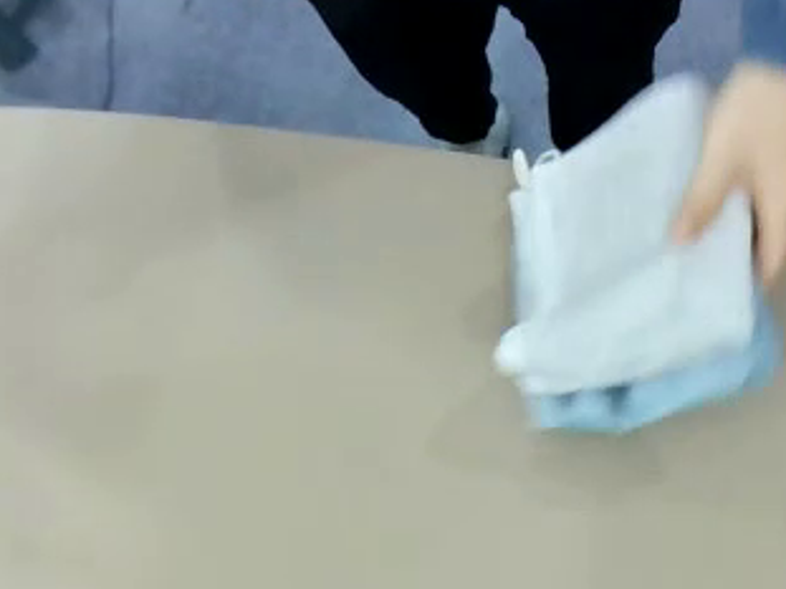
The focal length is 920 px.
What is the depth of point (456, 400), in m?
0.66
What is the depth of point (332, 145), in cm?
71.0
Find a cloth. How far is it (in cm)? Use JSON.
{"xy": [638, 329], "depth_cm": 56.1}
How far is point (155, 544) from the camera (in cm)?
66.9
